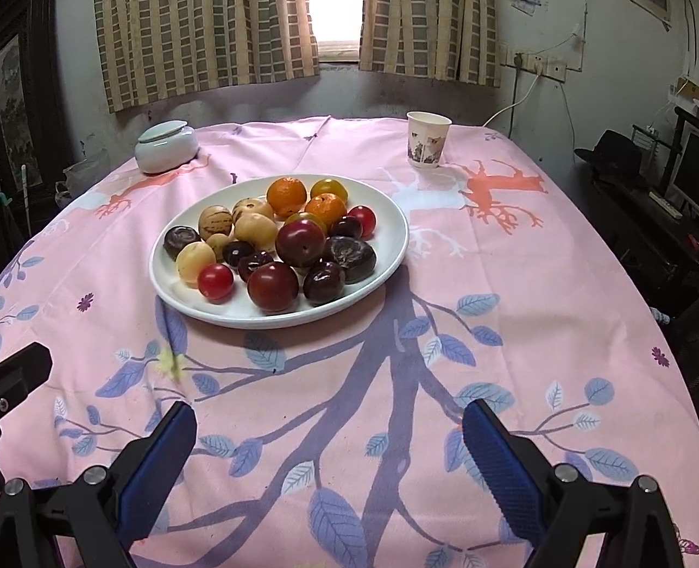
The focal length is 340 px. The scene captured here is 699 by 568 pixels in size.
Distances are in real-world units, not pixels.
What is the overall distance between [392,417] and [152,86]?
1.435 meters

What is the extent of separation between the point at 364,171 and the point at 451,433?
1.347ft

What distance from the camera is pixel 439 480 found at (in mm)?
164

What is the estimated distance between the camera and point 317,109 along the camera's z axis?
113.5 centimetres

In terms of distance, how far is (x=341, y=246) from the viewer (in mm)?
293

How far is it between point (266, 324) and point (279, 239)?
0.074 metres

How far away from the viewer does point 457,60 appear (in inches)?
33.66

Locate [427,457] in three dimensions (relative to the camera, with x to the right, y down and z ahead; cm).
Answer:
(4.8, 10.3, 17.7)

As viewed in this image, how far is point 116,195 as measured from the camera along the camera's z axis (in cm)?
50.5

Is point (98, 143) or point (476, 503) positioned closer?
point (476, 503)

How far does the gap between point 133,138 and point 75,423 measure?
4.919 ft

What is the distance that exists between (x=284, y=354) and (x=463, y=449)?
0.472ft

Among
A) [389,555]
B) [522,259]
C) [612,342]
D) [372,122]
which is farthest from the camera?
[372,122]

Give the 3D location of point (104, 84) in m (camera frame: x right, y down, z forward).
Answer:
(-1.107, -0.968, 1.025)

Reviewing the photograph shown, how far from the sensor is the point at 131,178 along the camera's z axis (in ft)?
1.846

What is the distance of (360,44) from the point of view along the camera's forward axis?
88.0cm

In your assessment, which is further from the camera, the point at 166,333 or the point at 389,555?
the point at 166,333

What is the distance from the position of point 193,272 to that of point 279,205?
12.8 cm

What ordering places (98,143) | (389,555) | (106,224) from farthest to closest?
(98,143) → (106,224) → (389,555)

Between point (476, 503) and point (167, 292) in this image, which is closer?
point (476, 503)

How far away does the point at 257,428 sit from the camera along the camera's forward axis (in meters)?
0.194

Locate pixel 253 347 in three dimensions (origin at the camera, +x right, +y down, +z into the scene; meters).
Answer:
(-0.074, 0.048, 0.246)

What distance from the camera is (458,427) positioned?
19.1 cm
